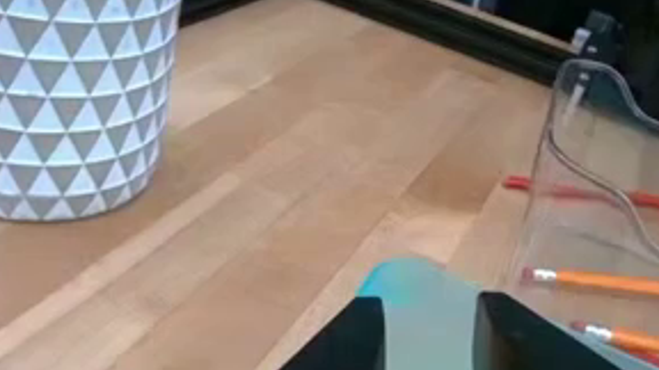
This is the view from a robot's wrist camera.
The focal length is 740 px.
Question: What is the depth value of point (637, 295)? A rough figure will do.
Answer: ~42 cm.

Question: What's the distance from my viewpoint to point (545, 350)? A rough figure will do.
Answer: ~8 cm.

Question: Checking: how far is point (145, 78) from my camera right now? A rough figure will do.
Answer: ~35 cm.

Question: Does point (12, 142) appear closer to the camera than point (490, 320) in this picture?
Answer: No.

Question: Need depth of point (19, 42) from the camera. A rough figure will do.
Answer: ~31 cm.

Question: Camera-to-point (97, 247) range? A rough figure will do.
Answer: ~35 cm.

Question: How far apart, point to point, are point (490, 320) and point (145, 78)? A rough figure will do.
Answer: ~28 cm.

